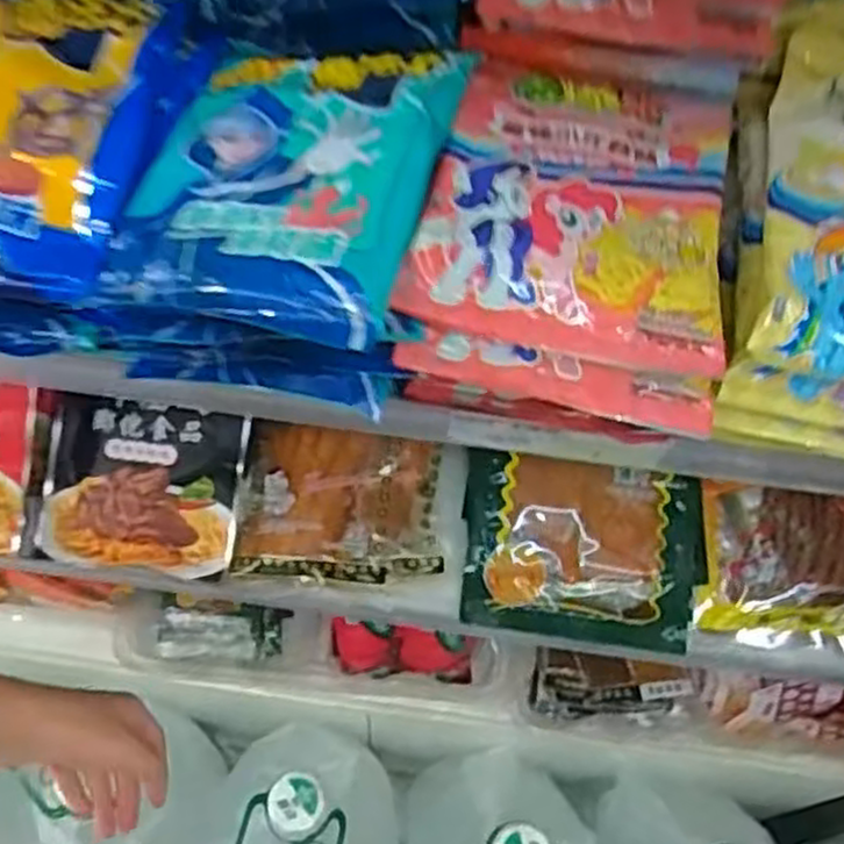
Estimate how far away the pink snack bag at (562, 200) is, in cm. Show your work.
Edge pixels: (392, 293), (725, 353)
Actual size ≈ 14.1 cm
Size in pixels = √((725 - 392)² + (353 - 293)²) = 338 px
Focal length ≈ 880 px
Depth = focal length × actual size / size in pixels = 880 × 14.1 / 338 = 36.7 cm
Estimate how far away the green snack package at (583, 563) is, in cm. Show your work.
Edge pixels: (467, 538), (707, 571)
Actual size ≈ 19.3 cm
Size in pixels = √((707 - 467)² + (571 - 538)²) = 242 px
Depth = focal length × actual size / size in pixels = 880 × 19.3 / 242 = 70.2 cm
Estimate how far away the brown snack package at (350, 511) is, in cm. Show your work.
Edge pixels: (236, 505), (436, 503)
Actual size ≈ 15.8 cm
Size in pixels = √((436 - 236)² + (505 - 503)²) = 200 px
Depth = focal length × actual size / size in pixels = 880 × 15.8 / 200 = 69.5 cm
